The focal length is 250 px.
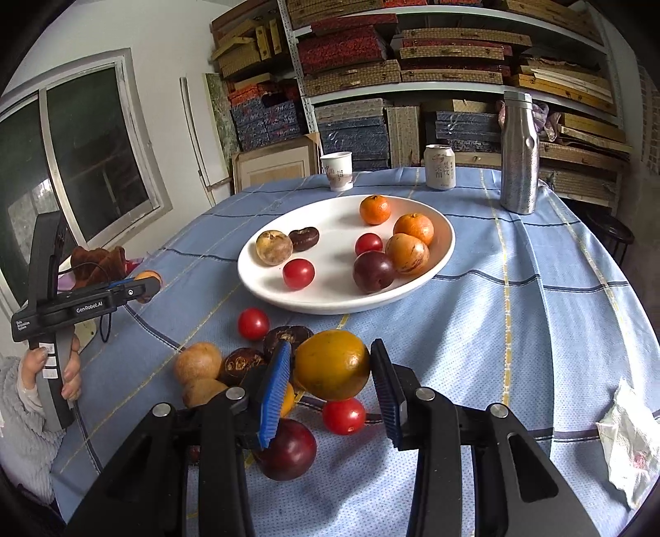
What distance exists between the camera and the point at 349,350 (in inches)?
4.35

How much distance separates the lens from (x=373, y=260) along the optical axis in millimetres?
224

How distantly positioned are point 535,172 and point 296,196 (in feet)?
1.68

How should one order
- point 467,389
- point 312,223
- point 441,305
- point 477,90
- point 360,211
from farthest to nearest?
point 477,90 → point 312,223 → point 360,211 → point 441,305 → point 467,389

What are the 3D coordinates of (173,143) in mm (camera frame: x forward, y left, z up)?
(1137, 950, 825)

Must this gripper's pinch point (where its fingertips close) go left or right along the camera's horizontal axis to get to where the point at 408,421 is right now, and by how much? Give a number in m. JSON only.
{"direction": "right", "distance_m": 0.024}

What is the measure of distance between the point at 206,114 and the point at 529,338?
6.110 feet

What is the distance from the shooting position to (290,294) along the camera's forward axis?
25.8 centimetres

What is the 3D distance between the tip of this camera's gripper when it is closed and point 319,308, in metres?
0.07

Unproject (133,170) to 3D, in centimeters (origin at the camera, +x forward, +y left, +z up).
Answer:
(103.6, 115.0, 64.6)

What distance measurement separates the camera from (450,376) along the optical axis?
15.8 cm

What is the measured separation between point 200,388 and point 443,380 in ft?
0.55

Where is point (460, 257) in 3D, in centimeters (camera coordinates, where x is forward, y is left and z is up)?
(27.2, -15.2, 2.9)

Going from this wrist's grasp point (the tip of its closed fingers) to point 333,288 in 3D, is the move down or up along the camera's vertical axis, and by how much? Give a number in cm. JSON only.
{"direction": "up", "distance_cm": 3.0}

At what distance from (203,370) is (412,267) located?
0.665 feet

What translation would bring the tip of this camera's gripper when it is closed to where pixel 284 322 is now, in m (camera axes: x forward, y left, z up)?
(0.114, 0.047, -0.003)

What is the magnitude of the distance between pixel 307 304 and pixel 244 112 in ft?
5.85

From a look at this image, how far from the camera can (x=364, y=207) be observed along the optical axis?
0.34m

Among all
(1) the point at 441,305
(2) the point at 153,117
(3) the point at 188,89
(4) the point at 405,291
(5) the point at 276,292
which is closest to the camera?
(4) the point at 405,291

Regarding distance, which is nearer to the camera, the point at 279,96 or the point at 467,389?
the point at 467,389

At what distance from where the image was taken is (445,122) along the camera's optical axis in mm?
1012

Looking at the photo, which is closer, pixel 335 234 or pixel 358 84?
pixel 335 234

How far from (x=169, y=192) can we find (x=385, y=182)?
4.256 ft

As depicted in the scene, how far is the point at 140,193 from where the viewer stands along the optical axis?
111.6 cm

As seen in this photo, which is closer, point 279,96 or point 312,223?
point 312,223

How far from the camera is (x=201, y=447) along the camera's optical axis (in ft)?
0.17

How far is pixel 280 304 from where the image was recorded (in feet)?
0.69
